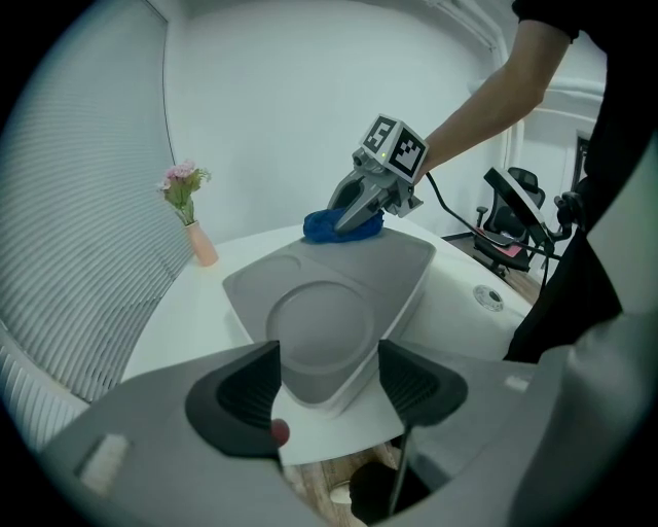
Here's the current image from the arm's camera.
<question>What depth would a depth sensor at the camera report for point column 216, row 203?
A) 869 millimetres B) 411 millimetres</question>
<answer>A</answer>
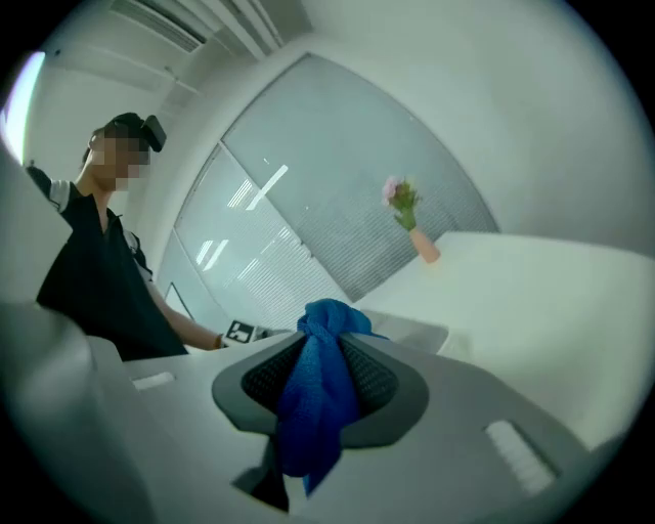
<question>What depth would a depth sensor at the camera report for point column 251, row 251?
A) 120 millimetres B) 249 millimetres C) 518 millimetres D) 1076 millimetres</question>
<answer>D</answer>
